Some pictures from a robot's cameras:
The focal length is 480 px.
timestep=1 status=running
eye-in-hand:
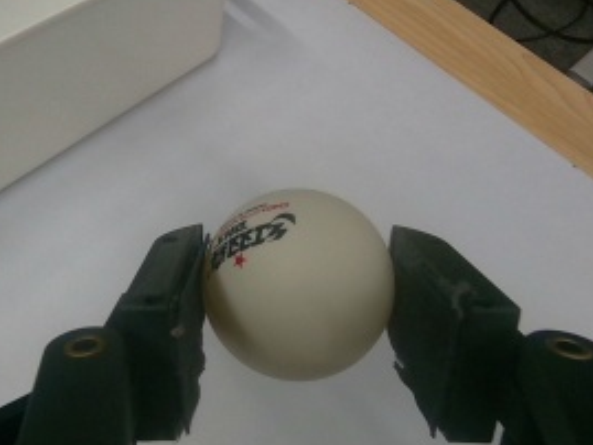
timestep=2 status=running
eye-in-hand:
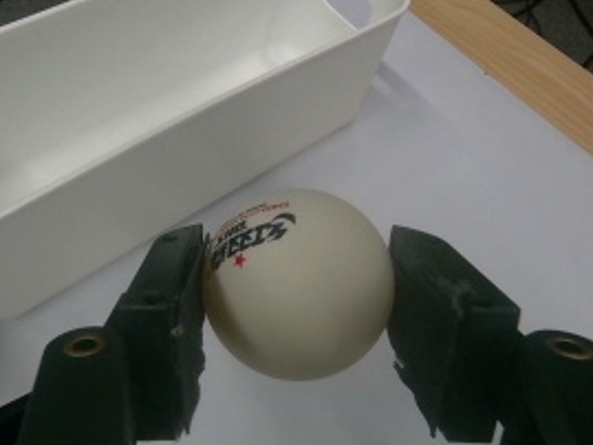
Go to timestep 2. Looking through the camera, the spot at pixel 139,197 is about 8.9 in away.
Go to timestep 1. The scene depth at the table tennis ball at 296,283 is 3.1 in.
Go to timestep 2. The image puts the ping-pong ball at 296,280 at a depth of 3.0 in.
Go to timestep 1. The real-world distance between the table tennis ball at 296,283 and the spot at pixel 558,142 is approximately 14.1 in.
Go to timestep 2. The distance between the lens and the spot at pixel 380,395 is 9.9 in.
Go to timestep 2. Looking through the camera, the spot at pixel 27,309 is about 9.4 in away.
